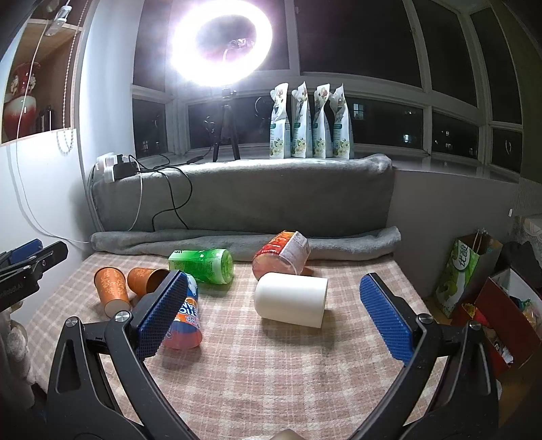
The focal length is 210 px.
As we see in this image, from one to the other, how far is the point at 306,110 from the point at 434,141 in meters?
1.157

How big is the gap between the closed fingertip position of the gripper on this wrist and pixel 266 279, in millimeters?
164

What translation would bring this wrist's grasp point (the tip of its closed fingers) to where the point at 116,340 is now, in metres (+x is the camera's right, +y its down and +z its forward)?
(-0.056, 0.008, -0.082)

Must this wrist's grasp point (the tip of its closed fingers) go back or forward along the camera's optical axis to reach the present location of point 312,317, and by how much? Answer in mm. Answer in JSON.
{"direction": "forward", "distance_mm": 114}

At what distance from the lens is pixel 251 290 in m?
0.357

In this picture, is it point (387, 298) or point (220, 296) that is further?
point (220, 296)

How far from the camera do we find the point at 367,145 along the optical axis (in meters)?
1.137

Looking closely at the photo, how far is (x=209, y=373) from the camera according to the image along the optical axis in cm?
19.7

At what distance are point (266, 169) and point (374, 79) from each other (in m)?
1.092

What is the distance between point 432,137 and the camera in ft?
3.382

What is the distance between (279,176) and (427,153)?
124.0 cm

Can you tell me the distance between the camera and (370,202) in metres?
0.436

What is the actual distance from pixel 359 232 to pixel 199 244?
0.371 m

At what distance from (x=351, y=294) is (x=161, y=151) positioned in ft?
3.913

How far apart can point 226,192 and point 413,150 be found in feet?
4.153

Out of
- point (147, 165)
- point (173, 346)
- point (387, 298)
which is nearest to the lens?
point (387, 298)

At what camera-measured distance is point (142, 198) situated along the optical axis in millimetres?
462

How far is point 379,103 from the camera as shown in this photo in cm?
103.2

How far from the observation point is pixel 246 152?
1.151 metres

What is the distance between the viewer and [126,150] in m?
0.671

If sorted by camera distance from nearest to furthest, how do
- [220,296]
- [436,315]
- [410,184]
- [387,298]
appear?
1. [387,298]
2. [220,296]
3. [410,184]
4. [436,315]

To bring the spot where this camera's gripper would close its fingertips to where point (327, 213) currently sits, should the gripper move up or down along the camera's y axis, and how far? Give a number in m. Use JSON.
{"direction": "up", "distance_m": 0.037}

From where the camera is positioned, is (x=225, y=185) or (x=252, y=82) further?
(x=252, y=82)

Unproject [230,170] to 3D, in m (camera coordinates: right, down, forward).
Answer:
(-0.089, -0.092, 0.436)

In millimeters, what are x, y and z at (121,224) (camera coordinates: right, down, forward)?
(-445, 33, 498)

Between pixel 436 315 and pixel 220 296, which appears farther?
pixel 436 315

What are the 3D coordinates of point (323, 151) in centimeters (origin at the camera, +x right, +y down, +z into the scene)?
(14.7, -18.0, 57.0)
